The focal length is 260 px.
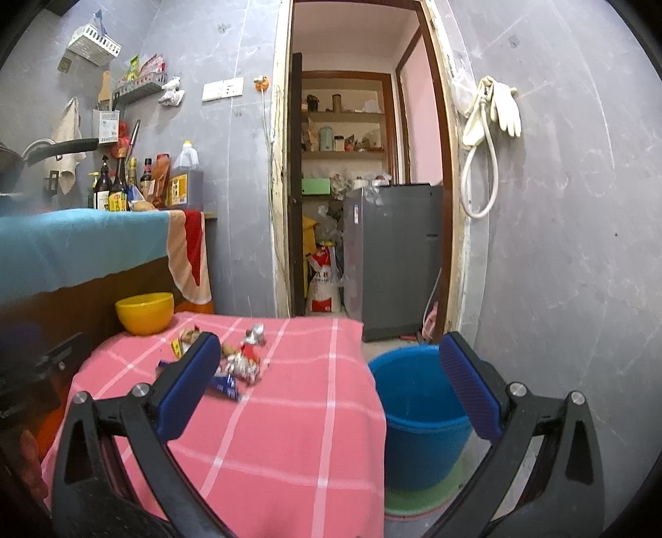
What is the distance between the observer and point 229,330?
0.468 meters

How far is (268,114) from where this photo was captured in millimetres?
787

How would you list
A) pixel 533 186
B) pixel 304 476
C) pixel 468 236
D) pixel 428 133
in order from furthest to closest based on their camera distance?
pixel 428 133 > pixel 468 236 > pixel 533 186 > pixel 304 476

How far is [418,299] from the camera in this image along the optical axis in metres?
1.316

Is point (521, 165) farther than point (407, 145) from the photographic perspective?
No

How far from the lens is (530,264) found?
2.048 ft

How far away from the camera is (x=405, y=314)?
1.328 meters

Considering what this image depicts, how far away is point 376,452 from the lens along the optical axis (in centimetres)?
21.4

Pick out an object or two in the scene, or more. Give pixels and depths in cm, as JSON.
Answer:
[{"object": "blue bucket", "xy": [418, 414], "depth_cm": 52.8}, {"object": "grey appliance", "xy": [393, 256], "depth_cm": 126.4}]

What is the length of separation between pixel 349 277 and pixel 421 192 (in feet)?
2.221

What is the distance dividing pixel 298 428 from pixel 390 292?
1133 millimetres

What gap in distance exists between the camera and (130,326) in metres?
0.366

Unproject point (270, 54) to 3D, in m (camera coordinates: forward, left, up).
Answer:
(0.733, 0.221, 0.820)

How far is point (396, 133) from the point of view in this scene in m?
1.905

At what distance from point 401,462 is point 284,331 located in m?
0.348

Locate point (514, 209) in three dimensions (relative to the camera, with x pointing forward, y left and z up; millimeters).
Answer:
(689, -653, 186)

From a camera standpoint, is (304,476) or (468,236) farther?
(468,236)

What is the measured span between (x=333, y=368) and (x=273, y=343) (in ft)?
0.473
